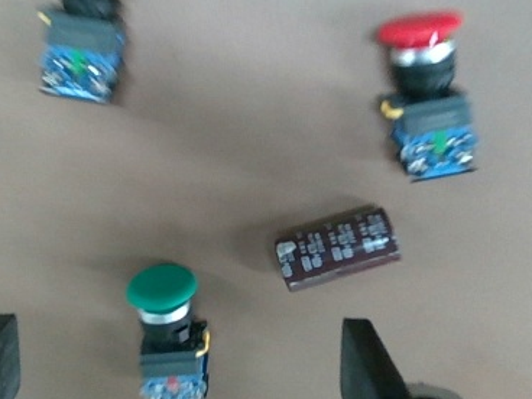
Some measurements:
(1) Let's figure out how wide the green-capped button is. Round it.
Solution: About 0.04 m
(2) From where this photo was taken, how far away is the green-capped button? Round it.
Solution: About 0.30 m
